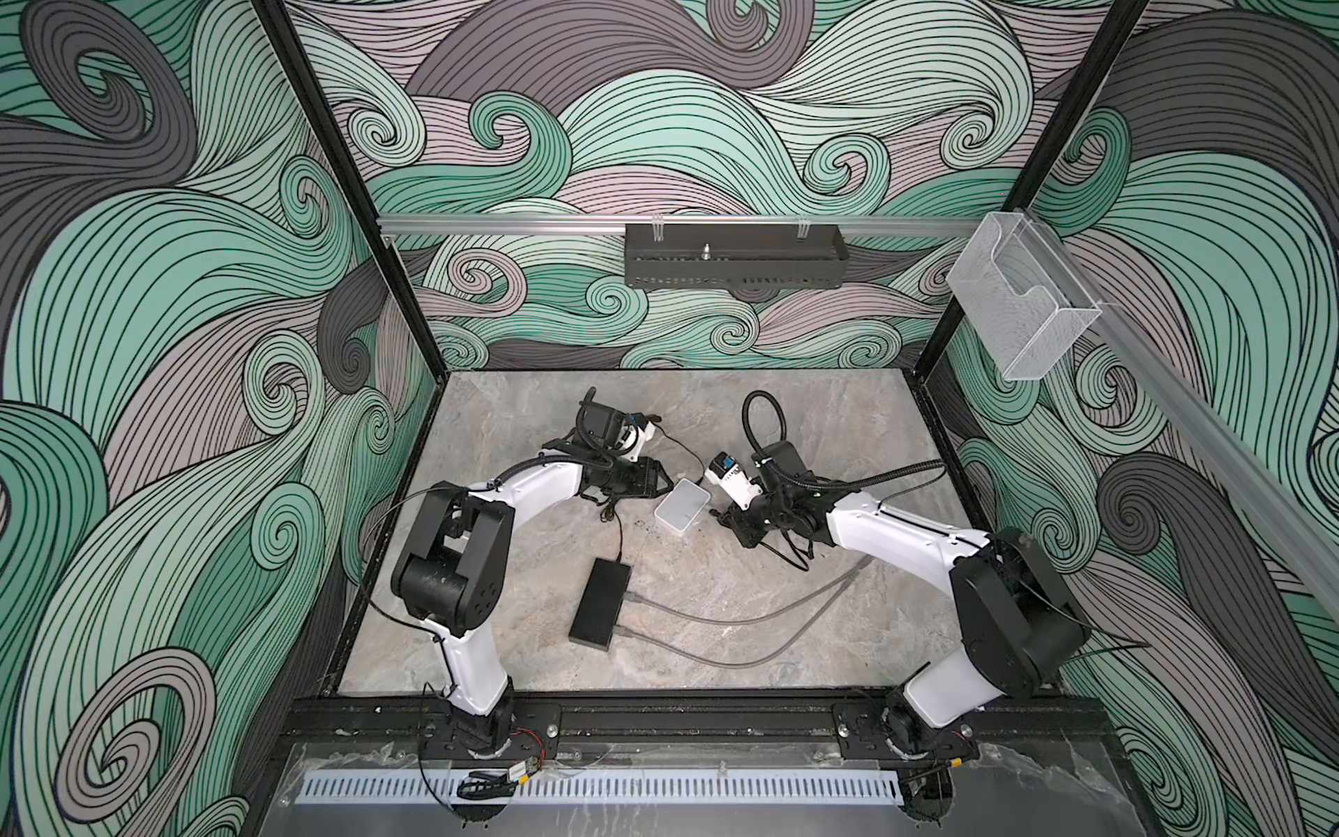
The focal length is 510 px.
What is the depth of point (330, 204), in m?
0.882
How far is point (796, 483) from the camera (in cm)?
69.4
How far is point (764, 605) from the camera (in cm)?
88.1
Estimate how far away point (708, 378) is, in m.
1.247
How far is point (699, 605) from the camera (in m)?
0.881
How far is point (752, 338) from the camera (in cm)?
123.0
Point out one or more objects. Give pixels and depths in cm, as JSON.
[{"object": "black power adapter with cable", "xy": [607, 514], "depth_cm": 98.4}, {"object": "grey ethernet cable", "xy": [634, 597], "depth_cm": 87.1}, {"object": "white slotted cable duct", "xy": [315, 786], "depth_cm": 70.4}]
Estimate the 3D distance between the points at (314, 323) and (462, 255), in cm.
32.4
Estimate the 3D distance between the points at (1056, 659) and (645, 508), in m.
0.674
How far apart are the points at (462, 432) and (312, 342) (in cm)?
36.2
